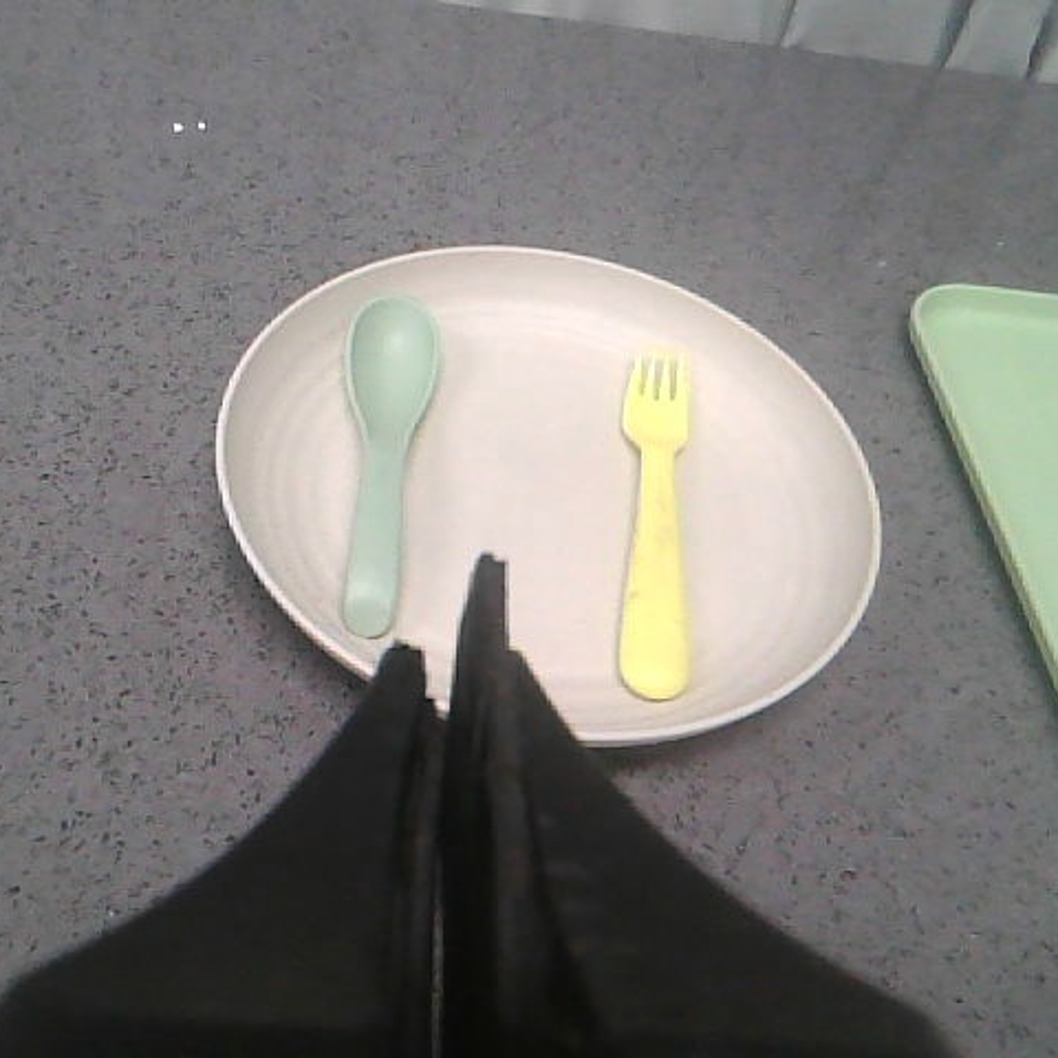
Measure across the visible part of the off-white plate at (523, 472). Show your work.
Real size ≈ 22.1 cm
Edge pixels: (223, 399), (873, 578)
Size in the image = √((873 - 223)² + (578 - 399)²) = 674 px
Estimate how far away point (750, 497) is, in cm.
40.0
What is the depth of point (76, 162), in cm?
50.2
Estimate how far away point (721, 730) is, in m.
0.339
